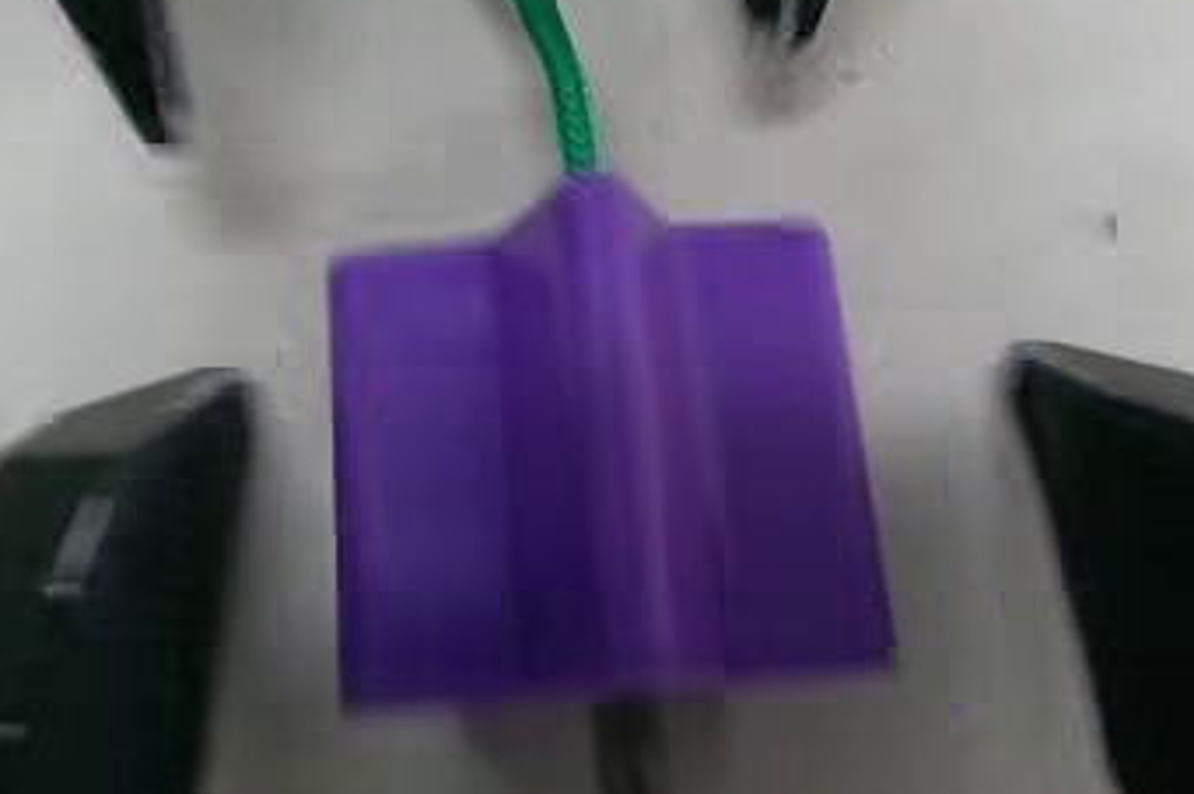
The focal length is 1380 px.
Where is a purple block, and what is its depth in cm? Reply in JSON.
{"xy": [597, 417], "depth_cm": 8.4}
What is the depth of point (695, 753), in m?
0.095
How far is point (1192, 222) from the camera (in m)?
0.111
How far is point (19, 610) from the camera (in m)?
0.067
